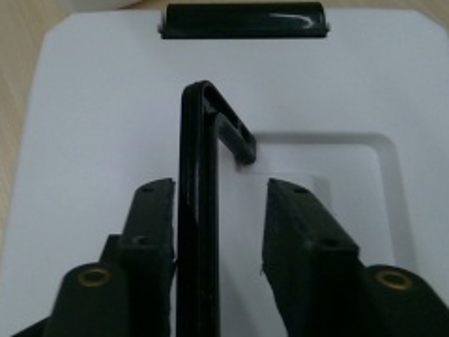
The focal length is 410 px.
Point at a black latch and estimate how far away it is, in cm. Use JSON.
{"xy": [242, 19], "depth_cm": 16.8}
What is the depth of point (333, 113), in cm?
15.5
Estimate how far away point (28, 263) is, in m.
0.140
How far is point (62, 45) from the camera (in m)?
0.171
